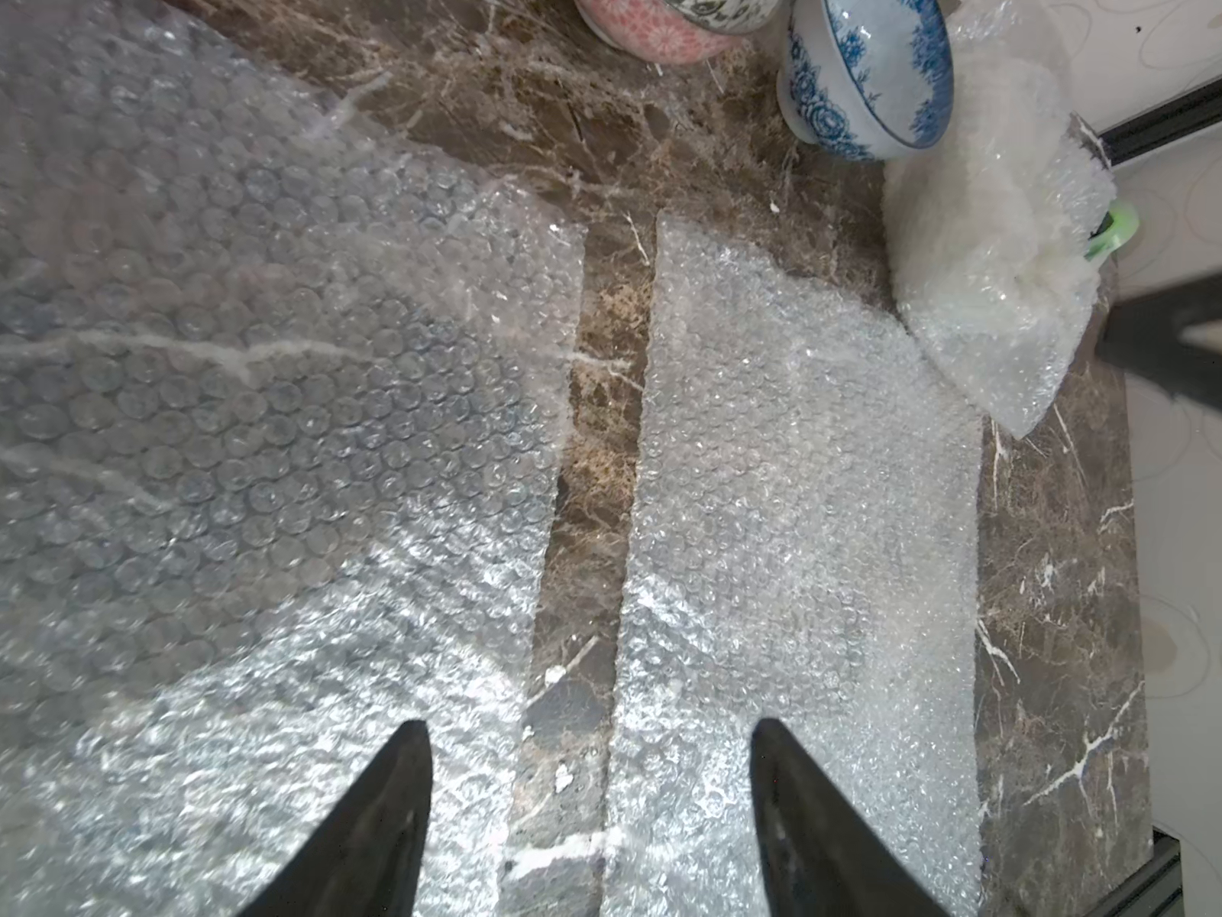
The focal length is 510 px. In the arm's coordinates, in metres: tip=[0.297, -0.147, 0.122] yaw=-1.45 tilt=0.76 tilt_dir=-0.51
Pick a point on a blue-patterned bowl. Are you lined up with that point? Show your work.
Blue-patterned bowl: pixel (868, 62)
Spot straight below the gripper: (443, 638)
Gap right in the picture ≈ 0.238 m
Gap up in the picture ≈ 0.302 m
Picture right, in the arm's axes = (cos(yaw), sin(yaw)) = (cos(-1.45), sin(-1.45)) = (0.121, -0.993)
Picture up, in the arm's axes = (-sin(yaw), cos(yaw)) = (0.993, 0.121)
Move = gap right * picture right + gap up * picture up = 0.238 * (0.121, -0.993) + 0.302 * (0.993, 0.121) = (0.329, -0.200) m
New position = tip + move = (0.297, -0.147) + (0.329, -0.200) = (0.626, -0.347) m
Length of the move = sqrt(0.329^2 + (-0.200)^2) = 0.385 m
Lined up (within 0.02 m)? 0.385 >= 0.02, so no
